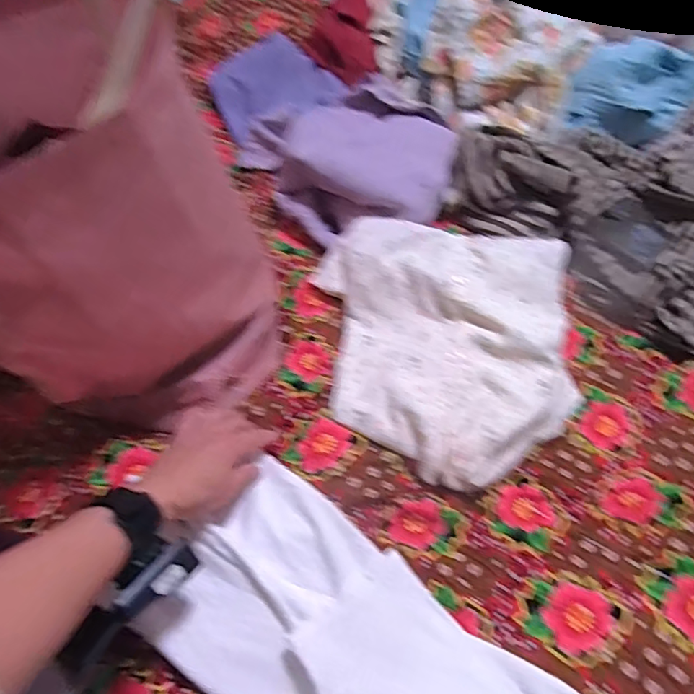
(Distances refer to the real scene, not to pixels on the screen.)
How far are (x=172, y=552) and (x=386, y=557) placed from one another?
0.196 meters

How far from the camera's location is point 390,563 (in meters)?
0.503

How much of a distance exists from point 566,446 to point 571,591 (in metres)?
0.154

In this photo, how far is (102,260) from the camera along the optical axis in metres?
0.424

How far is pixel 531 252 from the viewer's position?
0.617 meters

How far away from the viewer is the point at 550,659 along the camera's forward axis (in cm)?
45.6

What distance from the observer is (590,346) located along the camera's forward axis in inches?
25.48

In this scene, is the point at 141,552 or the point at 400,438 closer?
the point at 141,552

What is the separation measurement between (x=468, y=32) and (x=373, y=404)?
53.5cm

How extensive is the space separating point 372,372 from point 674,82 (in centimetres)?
58.0

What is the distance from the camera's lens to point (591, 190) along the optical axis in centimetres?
69.0

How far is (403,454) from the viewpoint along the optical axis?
0.558m

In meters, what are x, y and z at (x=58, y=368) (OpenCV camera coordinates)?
(-0.281, 0.021, 0.521)

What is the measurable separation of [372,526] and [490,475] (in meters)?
0.131

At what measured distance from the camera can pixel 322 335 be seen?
2.115 ft

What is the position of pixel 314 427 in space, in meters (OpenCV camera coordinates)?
(-0.035, 0.087, 0.579)

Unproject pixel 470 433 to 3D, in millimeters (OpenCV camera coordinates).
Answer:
(126, 88, 546)

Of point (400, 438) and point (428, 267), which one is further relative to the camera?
point (428, 267)

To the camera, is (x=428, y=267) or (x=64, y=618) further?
(x=428, y=267)

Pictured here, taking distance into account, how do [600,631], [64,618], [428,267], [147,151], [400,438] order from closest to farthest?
[64,618] → [147,151] → [600,631] → [400,438] → [428,267]

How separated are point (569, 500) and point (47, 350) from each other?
1.754 feet

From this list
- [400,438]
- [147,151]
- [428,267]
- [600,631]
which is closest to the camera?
[147,151]

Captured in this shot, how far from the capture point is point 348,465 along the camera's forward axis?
1.787 feet
